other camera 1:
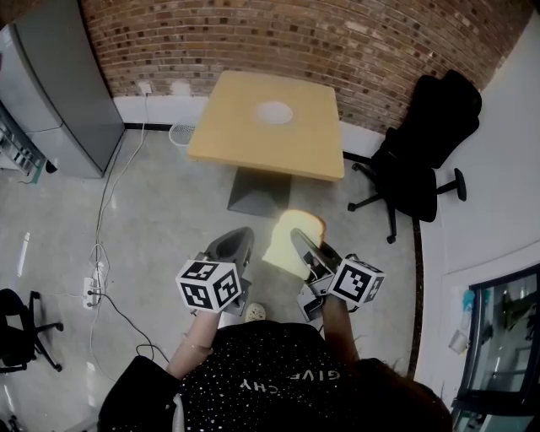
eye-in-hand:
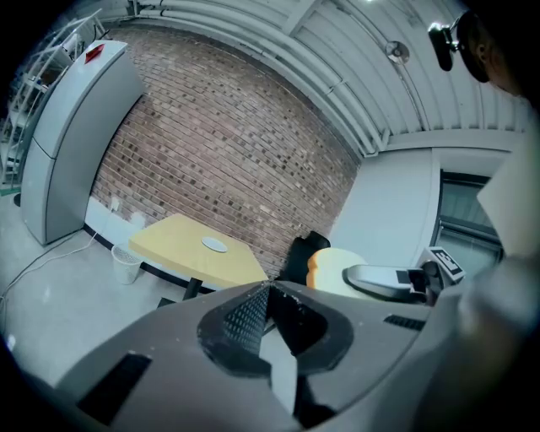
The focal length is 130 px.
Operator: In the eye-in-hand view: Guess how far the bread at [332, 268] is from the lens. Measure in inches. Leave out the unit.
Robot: 6.0
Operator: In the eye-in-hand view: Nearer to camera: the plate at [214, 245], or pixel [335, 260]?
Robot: pixel [335, 260]
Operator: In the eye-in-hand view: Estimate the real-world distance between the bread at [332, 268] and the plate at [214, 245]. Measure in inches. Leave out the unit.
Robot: 26.0
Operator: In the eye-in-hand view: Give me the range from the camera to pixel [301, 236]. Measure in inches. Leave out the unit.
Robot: 61.3
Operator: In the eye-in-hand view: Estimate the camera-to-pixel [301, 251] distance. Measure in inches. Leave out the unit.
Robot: 55.4
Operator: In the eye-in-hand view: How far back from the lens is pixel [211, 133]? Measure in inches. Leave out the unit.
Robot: 39.5
